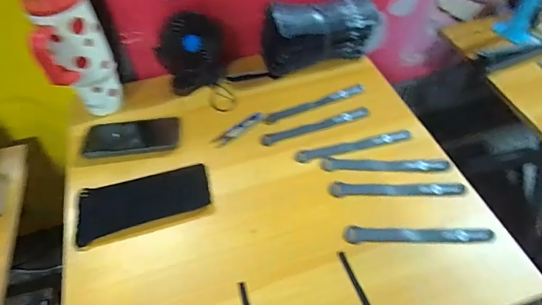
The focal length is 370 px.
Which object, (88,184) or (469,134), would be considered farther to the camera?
(469,134)

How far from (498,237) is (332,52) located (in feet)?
1.447

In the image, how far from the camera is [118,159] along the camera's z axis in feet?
2.031

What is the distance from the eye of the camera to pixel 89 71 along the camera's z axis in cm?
60.8

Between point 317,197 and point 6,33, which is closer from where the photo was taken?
point 317,197

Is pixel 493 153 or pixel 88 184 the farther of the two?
pixel 493 153

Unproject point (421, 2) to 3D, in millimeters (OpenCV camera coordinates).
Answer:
(348, -346, 851)

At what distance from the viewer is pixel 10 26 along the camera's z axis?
736 mm

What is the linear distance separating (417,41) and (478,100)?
0.498 meters

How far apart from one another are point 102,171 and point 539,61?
911 mm

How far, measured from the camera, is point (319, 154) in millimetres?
606

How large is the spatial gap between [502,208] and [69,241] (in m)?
1.336

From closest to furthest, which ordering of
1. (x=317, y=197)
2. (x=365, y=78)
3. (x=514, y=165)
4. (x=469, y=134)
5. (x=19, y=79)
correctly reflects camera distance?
(x=317, y=197) < (x=365, y=78) < (x=19, y=79) < (x=514, y=165) < (x=469, y=134)

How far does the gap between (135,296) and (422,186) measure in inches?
17.16

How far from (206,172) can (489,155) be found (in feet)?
3.682

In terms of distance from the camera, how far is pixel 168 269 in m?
0.499

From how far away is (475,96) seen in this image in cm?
127.1

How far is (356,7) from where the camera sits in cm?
70.6

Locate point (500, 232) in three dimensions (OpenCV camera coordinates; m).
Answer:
(0.318, 0.111, 0.506)

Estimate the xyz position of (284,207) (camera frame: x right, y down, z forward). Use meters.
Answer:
(0.020, 0.084, 0.555)

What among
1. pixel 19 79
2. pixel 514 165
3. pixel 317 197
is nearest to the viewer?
pixel 317 197

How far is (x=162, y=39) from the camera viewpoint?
2.119ft

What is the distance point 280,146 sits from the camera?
2.043ft
